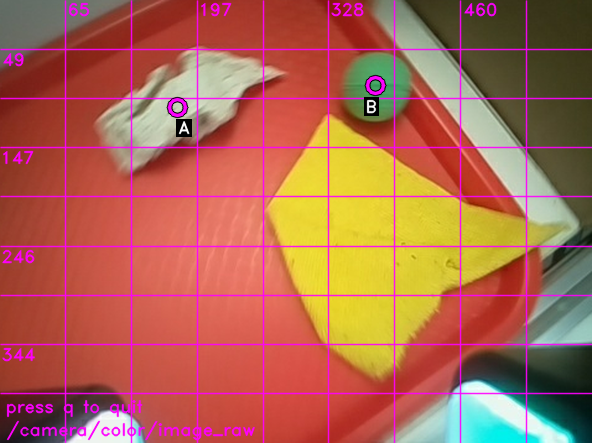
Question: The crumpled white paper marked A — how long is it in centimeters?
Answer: 10.9cm.

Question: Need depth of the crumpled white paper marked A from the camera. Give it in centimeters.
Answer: 25.1cm.

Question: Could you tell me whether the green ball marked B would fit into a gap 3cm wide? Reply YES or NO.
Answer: NO.

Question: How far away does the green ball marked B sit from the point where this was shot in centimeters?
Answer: 24.2cm.

